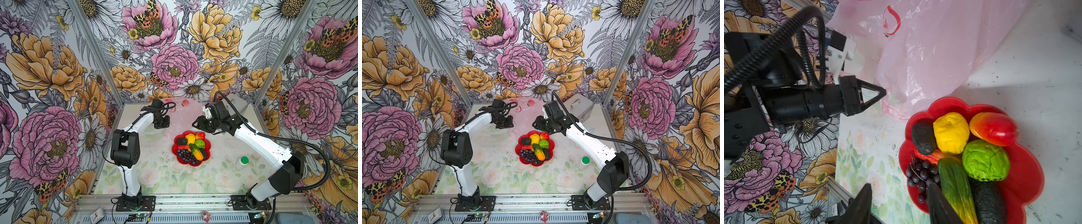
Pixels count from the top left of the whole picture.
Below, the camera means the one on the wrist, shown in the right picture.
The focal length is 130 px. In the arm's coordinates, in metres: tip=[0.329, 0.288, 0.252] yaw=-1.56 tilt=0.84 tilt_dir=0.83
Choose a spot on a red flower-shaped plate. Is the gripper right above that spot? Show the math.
Red flower-shaped plate: pixel (1030, 174)
Going straight down, the gripper lands at: (959, 151)
Offset right in the picture: about 0.095 m
Offset up in the picture: about -0.024 m
Picture right, in the arm's axes = (cos(yaw), sin(yaw)) = (cos(-1.56), sin(-1.56)) = (0.011, -1.000)
Picture up, in the arm's axes = (-sin(yaw), cos(yaw)) = (1.000, 0.011)
Move = offset right * picture right + offset up * picture up = 0.095 * (0.011, -1.000) + (-0.024) * (1.000, 0.011) = (-0.023, -0.095) m
Target = tip + move = (0.329, 0.288) + (-0.023, -0.095) = (0.306, 0.193) m
Length of the move = sqrt((-0.023)^2 + (-0.095)^2) = 0.098 m
Lined up (within 0.02 m)? 0.098 >= 0.02, so no
